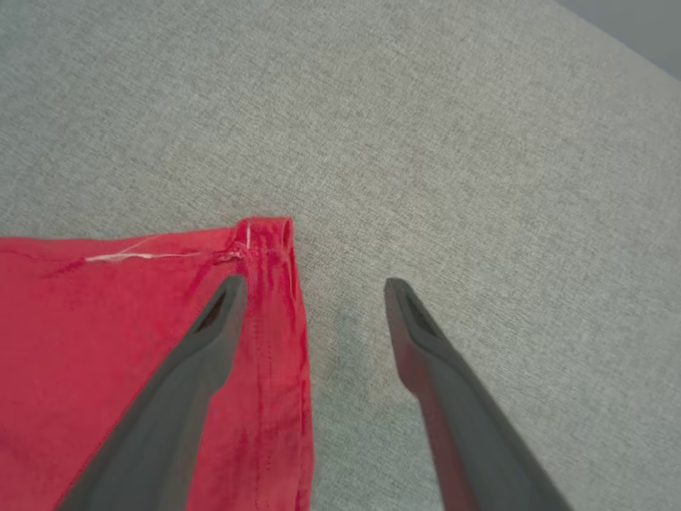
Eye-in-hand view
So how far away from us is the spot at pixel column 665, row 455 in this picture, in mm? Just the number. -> 186
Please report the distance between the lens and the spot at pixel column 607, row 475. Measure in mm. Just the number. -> 178
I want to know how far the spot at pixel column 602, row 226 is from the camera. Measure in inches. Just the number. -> 7.5
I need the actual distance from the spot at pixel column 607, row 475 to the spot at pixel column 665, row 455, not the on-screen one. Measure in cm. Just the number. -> 3.7
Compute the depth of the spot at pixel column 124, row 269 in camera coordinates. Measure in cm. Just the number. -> 14.0
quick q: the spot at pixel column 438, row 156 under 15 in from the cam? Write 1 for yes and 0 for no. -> 1
